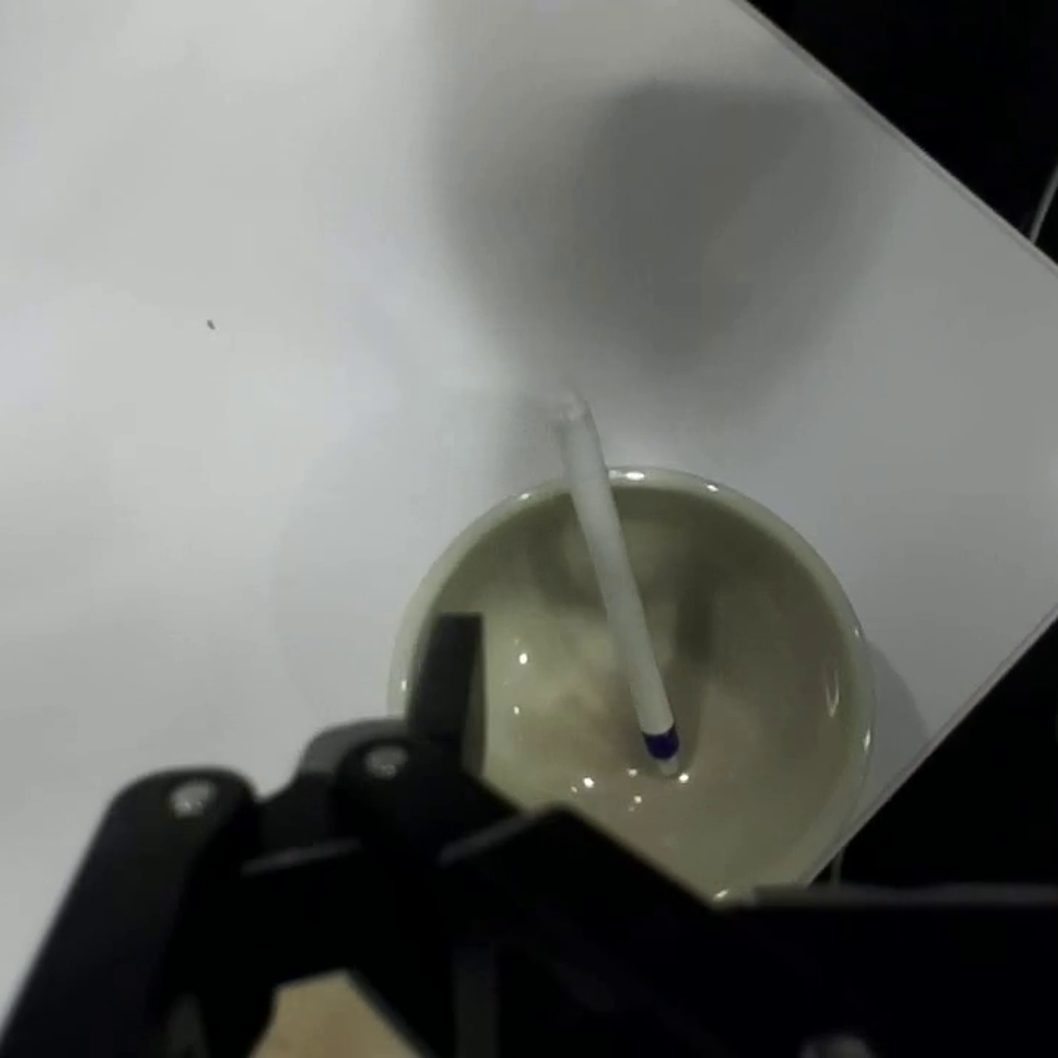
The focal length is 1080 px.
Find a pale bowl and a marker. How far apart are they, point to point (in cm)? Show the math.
Pale bowl: pixel (766, 663), depth: about 33.1 cm
Marker: pixel (619, 588), depth: about 30.4 cm
Offset in the image plane: about 5.2 cm
Depth offset = 33.1 - 30.4 = 2.7 cm
Straight-line distance = sqrt(offset in the image plane^2 + depth offset^2) = sqrt(5.2^2 + 2.7^2) = 5.9 cm
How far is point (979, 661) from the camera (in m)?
0.345
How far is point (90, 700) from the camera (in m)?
0.362
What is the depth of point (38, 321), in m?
0.355
